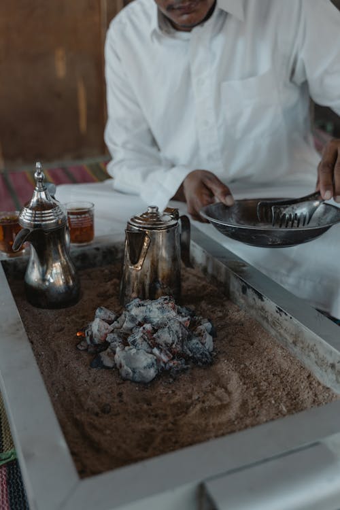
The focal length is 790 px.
1. Out of the coffee pot lid located at (41, 207) and the glass tea cup located at (80, 222), which one is the farther away?
glass tea cup
2. Work out how far the silver coffee pot located at (47, 249) is from the camera's viewpoint. Answer in meters. Leave out the unit.
1.4
3. Is it the silver coffee pot located at (47, 249) or the glass tea cup located at (80, 222) that's larger?
silver coffee pot
4. Report the longest visible dimension of the coffee pot lid located at (41, 207). Answer in meters. Leave out the unit.
0.1
